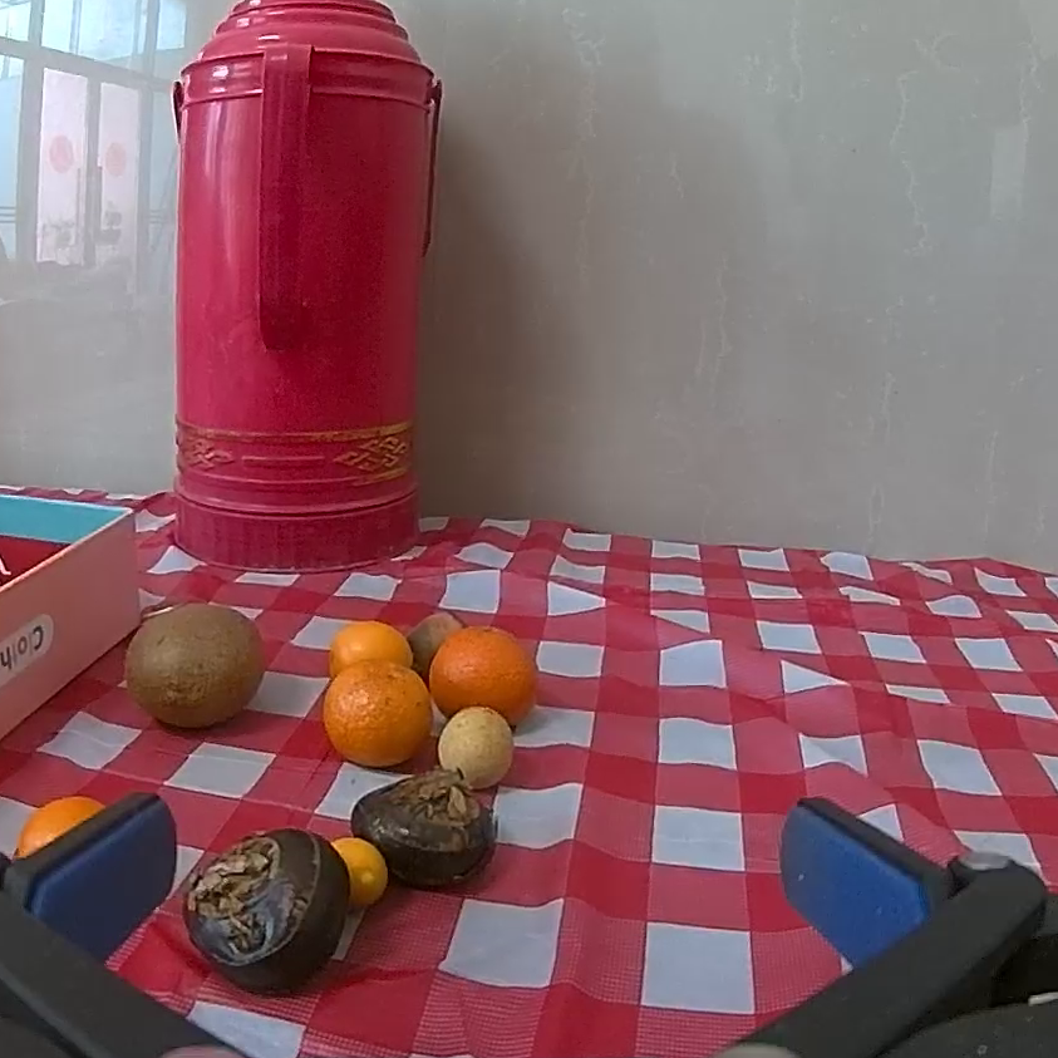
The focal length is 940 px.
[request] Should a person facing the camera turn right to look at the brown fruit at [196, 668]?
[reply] yes
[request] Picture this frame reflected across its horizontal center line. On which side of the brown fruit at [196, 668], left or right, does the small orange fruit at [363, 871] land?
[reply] right
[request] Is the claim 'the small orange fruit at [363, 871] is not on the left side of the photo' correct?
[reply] no
